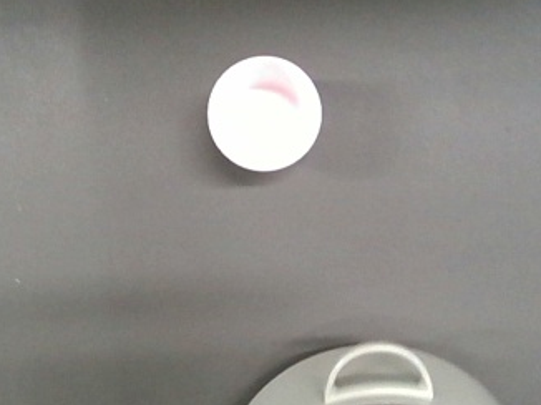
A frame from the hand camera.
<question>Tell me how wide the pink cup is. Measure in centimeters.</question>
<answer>8.1</answer>
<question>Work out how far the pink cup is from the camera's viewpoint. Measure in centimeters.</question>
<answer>50.9</answer>
